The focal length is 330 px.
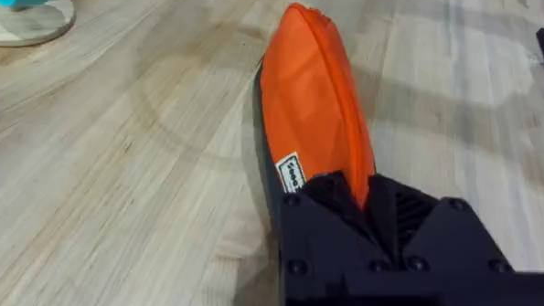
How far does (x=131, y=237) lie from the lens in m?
0.228

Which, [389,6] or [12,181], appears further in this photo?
[389,6]

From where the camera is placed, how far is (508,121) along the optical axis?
0.399 meters

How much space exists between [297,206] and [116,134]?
0.654ft

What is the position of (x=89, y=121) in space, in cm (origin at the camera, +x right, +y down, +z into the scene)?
(-15.2, -2.7, 27.7)

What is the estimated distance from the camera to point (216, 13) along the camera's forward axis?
40.4 cm

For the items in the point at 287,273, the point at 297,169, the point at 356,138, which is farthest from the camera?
the point at 297,169

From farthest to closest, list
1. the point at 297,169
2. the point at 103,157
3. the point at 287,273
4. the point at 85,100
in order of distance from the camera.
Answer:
the point at 85,100 > the point at 103,157 > the point at 297,169 > the point at 287,273

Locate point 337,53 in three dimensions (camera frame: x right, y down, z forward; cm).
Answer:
(4.7, -7.0, 23.6)

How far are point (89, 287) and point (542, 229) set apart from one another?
1.243ft

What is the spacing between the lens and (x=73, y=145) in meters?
0.260

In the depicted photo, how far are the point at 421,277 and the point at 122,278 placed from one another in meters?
0.187

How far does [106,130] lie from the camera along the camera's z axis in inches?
10.82

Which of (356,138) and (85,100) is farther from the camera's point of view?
(85,100)

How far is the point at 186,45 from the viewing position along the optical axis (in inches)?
14.12

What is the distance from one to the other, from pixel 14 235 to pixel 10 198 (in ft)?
0.093

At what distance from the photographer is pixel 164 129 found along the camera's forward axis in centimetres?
28.7

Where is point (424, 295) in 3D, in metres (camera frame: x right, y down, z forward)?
(0.040, 0.038, 0.088)

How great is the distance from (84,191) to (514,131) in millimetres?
446

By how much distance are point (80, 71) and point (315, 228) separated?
0.285m

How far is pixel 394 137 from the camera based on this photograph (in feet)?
1.118

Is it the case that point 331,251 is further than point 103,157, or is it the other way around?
point 103,157

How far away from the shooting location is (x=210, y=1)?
1.366ft
